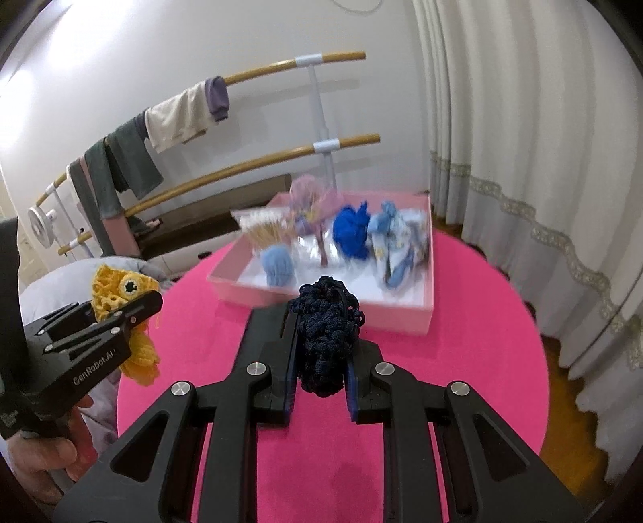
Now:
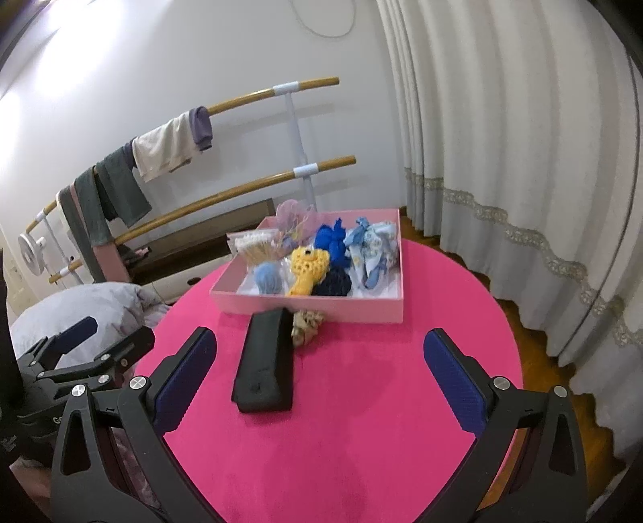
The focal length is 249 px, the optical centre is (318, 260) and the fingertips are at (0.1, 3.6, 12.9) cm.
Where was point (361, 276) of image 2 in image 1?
[383, 272]
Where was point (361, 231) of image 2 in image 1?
[386, 217]
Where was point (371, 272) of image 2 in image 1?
[396, 268]
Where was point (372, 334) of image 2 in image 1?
[393, 344]
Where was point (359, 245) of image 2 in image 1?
[383, 234]
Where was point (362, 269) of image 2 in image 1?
[385, 264]
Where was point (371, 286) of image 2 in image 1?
[394, 285]
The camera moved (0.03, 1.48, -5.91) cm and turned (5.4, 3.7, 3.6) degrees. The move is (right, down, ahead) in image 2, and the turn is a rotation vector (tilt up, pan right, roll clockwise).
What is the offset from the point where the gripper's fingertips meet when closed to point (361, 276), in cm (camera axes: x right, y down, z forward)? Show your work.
In image 1: (383, 272)
Lens distortion: small
With the camera's turn undone = (383, 272) rotated by (-5.4, -3.7, -3.6) degrees = (368, 292)
Shift in y = 292 - 276 = 16 px
Pixels from centre = 292 - 260 = 32 px
Depth = (focal length · move down - pixels from centre · move ahead) / shift = (249 · 1.48 - 32 · (-5.91)) / 16 = (368.52 - (-189.12)) / 16 = 557.64 / 16 = 34.9 cm
Right of the camera = (x - centre x) · depth / focal length = (361 - 318) · 34.9 / 249 = 6.0 cm
Down from the camera = (y - centre y) · depth / focal length = (276 - 260) · 34.9 / 249 = 2.2 cm
Offset = (right, down, depth) - fingertips = (6.0, 2.2, 34.9) - (0.1, 3.6, 12.9) = (5.9, -1.4, 22.0) cm
Would closing now pinch that exact spot? no
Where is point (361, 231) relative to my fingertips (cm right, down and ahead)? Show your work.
In image 1: (386, 217)
Lens distortion: small
With the camera's turn undone = (386, 217) rotated by (-5.4, -3.7, -3.6) degrees = (366, 238)
Shift in y = 238 - 231 = 7 px, too small to triangulate
Depth ≈ 37.3 cm
Right of the camera = (x - centre x) · depth / focal length = (361 - 318) · 37.3 / 249 = 6.4 cm
Down from the camera = (y - centre y) · depth / focal length = (231 - 260) · 37.3 / 249 = -4.3 cm
Offset = (right, down, depth) - fingertips = (6.4, -4.3, 37.3) - (0.1, 3.6, 12.9) = (6.3, -7.9, 24.4) cm
Would closing now pinch that exact spot? no
